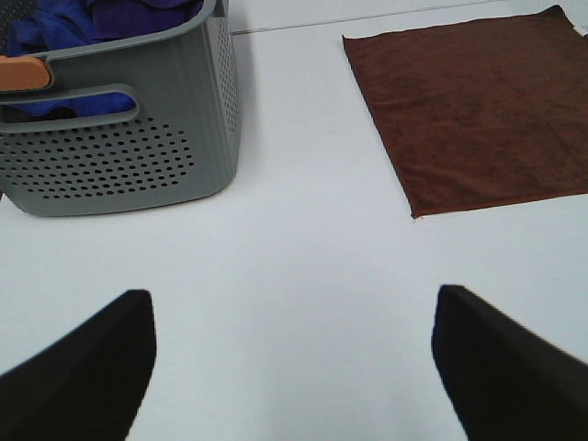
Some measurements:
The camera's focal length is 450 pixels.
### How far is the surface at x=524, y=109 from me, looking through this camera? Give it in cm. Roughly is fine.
From where the picture was taken, the surface at x=524, y=109 is about 54 cm away.

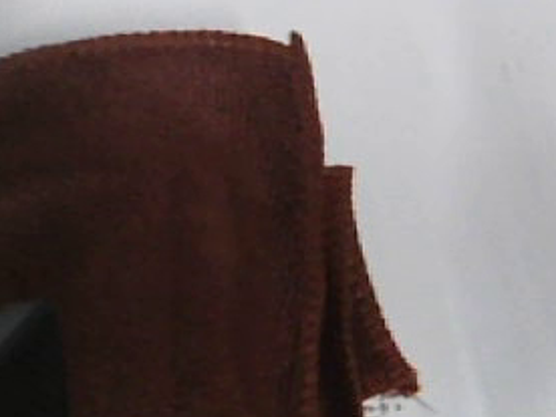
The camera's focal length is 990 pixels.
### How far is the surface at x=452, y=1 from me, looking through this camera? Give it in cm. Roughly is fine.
From where the picture was taken, the surface at x=452, y=1 is about 27 cm away.

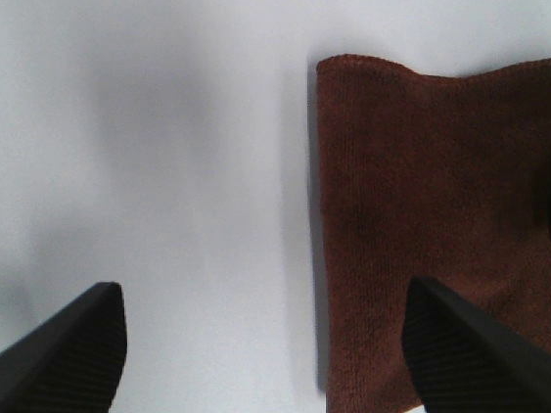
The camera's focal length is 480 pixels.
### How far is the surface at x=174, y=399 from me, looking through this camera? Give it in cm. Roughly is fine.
From where the picture was taken, the surface at x=174, y=399 is about 19 cm away.

